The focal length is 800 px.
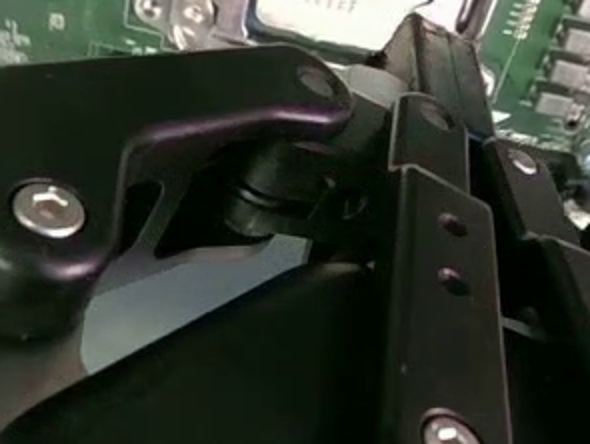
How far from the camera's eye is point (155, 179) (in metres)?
0.10

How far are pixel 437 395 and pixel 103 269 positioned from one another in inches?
1.27

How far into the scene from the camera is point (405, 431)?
0.07m

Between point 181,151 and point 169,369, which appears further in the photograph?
point 181,151

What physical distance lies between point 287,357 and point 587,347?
0.03 meters

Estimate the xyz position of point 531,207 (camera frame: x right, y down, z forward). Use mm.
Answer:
(34, -2, 113)

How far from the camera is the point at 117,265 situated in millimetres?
99

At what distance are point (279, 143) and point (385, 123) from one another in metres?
0.02

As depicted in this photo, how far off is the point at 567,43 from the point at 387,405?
0.545 ft

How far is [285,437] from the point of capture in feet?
0.23

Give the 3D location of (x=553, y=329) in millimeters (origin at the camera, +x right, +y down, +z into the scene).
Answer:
(31, 13, 94)

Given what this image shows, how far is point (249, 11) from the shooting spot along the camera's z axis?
0.21 meters

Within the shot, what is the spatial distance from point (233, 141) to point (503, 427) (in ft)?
0.17

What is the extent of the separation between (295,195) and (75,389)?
5.1 centimetres

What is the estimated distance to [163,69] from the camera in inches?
3.97

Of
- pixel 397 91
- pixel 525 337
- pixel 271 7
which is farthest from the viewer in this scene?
pixel 271 7

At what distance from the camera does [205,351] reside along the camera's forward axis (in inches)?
2.99

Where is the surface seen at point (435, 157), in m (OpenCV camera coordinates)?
(0.020, -0.009, 0.111)

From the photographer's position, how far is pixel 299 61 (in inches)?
4.55

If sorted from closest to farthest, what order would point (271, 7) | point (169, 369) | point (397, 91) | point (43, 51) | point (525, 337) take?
point (169, 369) < point (525, 337) < point (397, 91) < point (271, 7) < point (43, 51)

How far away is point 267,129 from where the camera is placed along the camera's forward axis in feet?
0.34

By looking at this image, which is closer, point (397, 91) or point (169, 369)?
point (169, 369)

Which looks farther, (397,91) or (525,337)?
(397,91)
